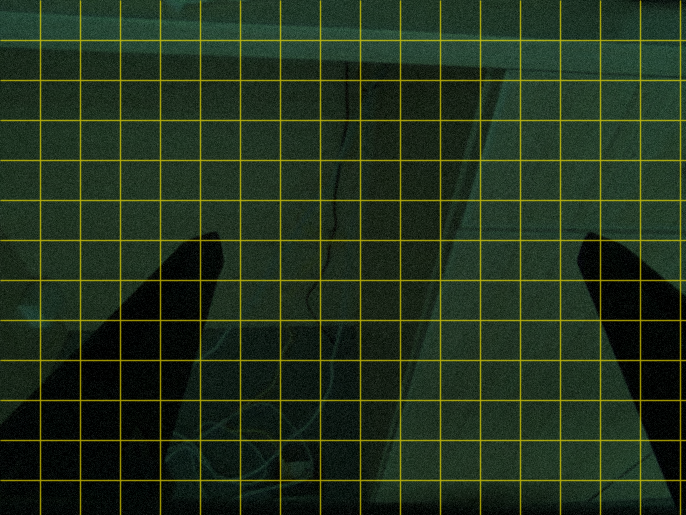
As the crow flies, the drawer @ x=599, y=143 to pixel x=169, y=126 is 74.3 cm.
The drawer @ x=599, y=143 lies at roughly 30.3 cm from the camera.
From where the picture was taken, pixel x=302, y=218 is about 100.6 cm away.
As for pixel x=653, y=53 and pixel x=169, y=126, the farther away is pixel x=169, y=126.
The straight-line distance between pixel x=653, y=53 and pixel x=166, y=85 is 73.8 cm.
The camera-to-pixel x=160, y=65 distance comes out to 78.2 cm.
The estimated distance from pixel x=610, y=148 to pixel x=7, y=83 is 89.3 cm.
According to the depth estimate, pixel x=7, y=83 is 80.2 cm from the camera.
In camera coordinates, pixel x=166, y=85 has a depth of 80.5 cm.
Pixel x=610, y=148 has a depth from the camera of 30.4 cm.
